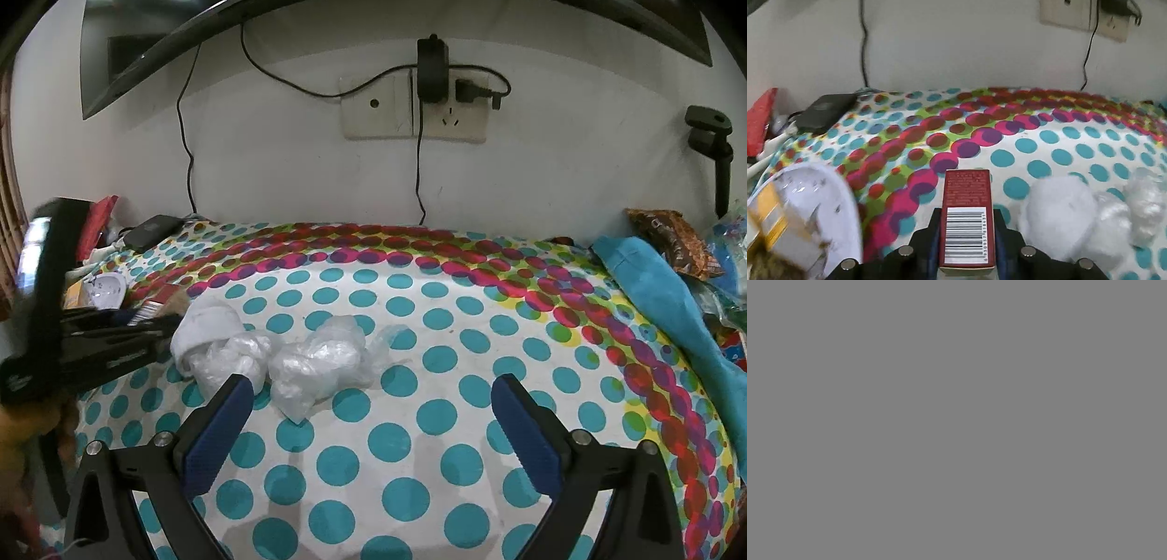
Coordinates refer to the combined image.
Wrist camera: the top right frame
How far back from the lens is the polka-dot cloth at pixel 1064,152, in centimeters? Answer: Around 19.5 centimeters.
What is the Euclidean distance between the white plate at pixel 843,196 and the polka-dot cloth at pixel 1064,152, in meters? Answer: Looks like 0.226 meters.
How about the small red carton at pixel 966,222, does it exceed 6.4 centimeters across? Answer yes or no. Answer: No.
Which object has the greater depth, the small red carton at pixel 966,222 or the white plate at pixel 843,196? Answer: My answer is the white plate.
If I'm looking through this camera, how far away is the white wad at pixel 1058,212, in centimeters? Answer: The white wad at pixel 1058,212 sits about 10.6 centimeters away.
